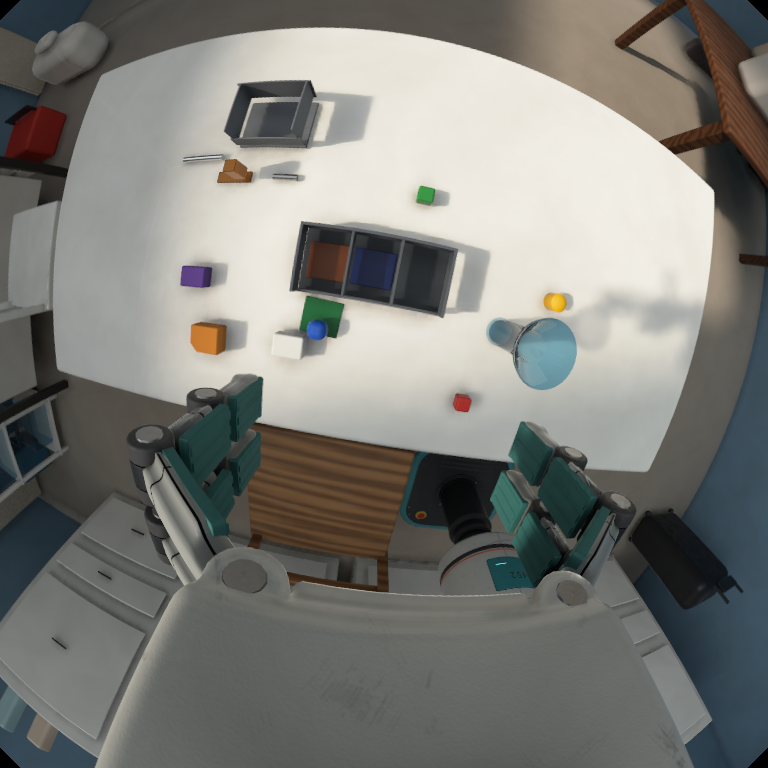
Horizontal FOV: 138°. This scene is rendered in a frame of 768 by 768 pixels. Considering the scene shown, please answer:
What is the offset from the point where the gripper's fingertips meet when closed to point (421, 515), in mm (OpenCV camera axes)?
(164, 553, 1178)

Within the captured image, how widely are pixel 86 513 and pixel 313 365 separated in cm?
284.9

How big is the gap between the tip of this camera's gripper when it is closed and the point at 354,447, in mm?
756

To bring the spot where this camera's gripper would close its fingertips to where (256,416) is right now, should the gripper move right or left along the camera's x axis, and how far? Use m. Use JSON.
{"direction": "left", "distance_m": 0.057}

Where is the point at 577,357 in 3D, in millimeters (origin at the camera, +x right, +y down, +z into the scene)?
(389, -53, 558)

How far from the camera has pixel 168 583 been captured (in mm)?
1159

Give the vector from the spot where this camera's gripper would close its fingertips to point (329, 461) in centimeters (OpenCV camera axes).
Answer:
(-16.0, 19.5, 75.1)

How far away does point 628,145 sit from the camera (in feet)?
1.332

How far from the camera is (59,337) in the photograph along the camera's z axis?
1.708 feet

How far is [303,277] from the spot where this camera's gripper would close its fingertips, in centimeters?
43.2

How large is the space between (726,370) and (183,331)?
9.827 ft

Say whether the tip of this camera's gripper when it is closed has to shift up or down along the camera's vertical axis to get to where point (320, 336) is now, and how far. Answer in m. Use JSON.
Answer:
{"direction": "up", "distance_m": 0.106}

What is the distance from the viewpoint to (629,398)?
0.589 metres

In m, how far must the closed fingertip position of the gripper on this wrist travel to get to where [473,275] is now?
0.451

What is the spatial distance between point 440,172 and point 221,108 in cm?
44.7

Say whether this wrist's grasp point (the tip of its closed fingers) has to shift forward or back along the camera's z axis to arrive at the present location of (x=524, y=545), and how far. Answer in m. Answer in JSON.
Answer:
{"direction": "back", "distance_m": 0.031}

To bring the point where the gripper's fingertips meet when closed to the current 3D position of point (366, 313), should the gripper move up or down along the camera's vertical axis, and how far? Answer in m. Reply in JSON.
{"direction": "up", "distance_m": 0.149}

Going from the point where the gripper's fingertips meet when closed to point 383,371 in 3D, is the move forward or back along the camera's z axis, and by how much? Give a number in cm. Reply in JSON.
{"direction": "forward", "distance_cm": 41.8}

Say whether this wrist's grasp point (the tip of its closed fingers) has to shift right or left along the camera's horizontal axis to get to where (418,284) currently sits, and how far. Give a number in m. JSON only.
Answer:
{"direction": "right", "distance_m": 0.055}

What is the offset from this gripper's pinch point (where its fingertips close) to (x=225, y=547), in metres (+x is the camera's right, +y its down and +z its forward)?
(-0.034, 0.004, -0.093)
